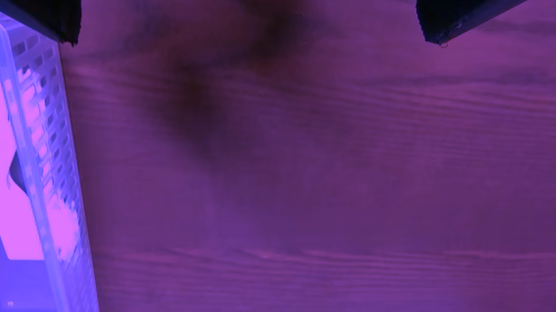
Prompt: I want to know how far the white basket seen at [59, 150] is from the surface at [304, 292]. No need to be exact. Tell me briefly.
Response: Close to 11 inches.

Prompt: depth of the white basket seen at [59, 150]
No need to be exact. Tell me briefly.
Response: Roughly 10 inches.

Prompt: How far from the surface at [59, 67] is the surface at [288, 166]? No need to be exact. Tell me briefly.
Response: Close to 8 inches.

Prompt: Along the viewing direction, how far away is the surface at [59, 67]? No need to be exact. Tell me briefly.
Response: 10 inches or so.

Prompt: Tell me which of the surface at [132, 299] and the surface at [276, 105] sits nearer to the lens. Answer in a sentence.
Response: The surface at [276, 105] is the nearer one.

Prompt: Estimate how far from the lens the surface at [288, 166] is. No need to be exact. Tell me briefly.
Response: Roughly 13 inches.

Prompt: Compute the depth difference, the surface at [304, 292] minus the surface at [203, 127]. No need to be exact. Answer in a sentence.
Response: Depth difference is 5 inches.

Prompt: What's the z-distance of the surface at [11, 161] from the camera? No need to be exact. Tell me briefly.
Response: Depth: 11 inches.

